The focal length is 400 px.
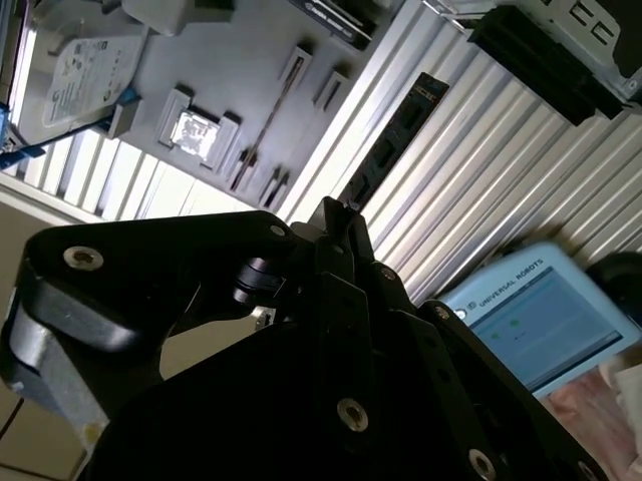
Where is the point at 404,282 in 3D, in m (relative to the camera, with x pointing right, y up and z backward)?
(0.099, -0.049, -0.462)

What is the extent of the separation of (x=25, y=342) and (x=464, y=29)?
0.362 metres

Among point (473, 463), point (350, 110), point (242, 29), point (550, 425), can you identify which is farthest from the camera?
point (350, 110)

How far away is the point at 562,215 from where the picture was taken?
0.421m

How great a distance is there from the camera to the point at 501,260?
41.2 centimetres

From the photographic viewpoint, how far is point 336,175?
15.67 inches

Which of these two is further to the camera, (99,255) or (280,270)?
(280,270)

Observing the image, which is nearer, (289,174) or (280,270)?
(280,270)

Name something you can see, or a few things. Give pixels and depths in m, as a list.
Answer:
- dark strip (395, 141): 0.143 m

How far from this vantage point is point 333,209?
146mm

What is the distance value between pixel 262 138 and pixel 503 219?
0.872 feet

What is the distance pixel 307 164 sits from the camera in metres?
0.391

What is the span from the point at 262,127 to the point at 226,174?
59mm

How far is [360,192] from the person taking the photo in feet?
0.501

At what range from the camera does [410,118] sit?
0.459ft

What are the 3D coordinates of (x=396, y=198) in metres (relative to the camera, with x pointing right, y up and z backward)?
(0.079, 0.042, -0.410)

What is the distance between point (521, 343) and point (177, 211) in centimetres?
42.2

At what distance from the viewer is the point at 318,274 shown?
0.100 m
